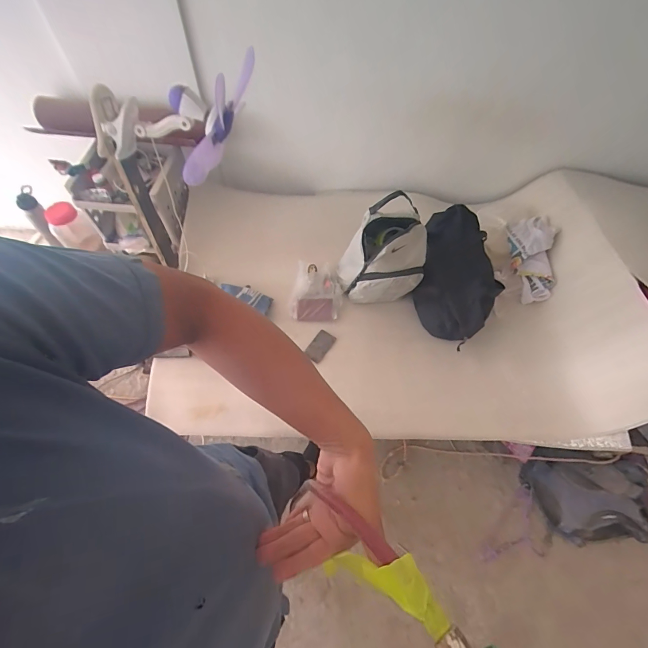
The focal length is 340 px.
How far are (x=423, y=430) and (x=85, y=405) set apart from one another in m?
0.906

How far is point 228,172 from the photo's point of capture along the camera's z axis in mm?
1326

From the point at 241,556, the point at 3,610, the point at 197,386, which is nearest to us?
the point at 3,610

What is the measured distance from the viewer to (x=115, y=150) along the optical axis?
0.770 metres

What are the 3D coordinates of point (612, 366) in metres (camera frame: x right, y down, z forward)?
(0.762, 0.113, 0.890)

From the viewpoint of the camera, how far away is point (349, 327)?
1111mm

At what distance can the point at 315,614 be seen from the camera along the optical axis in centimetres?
111.6

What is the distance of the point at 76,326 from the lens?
0.237 metres

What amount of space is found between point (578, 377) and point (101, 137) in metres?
1.354

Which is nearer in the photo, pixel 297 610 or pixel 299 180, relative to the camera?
pixel 297 610

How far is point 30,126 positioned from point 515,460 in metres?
2.111

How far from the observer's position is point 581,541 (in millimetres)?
1146

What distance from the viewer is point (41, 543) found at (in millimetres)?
176

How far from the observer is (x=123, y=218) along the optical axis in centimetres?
124.2

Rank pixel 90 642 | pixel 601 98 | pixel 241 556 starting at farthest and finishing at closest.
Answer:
pixel 601 98, pixel 241 556, pixel 90 642

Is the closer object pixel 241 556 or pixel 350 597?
pixel 241 556

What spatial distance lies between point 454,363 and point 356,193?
74.6 centimetres

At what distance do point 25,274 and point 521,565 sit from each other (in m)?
1.537

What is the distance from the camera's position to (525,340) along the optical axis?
1062mm

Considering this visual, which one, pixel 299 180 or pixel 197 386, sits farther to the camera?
pixel 299 180

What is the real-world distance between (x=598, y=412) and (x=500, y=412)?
0.229 metres

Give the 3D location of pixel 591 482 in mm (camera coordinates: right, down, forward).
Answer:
(901, 532, 1136)

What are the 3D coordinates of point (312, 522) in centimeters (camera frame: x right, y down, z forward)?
(-1.3, 22.7, 38.6)
